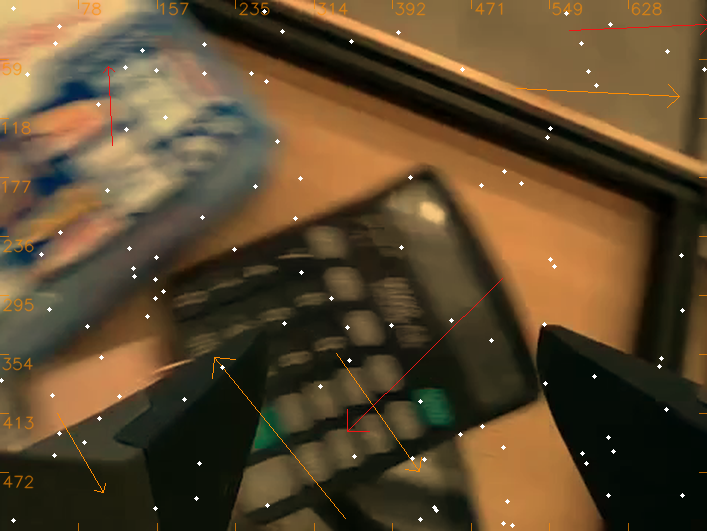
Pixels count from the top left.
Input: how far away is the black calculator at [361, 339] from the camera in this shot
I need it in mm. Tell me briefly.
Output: I'd say 221 millimetres.
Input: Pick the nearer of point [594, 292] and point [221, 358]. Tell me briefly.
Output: The closer one is point [221, 358].
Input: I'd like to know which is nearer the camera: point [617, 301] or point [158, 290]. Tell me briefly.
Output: Going with point [158, 290].
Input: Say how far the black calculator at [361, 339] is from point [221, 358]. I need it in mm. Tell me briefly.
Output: 139 millimetres
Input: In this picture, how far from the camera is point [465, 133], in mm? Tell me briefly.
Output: About 267 millimetres.
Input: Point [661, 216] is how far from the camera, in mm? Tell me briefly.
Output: About 276 millimetres.
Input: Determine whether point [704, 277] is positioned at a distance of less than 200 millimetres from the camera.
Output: no
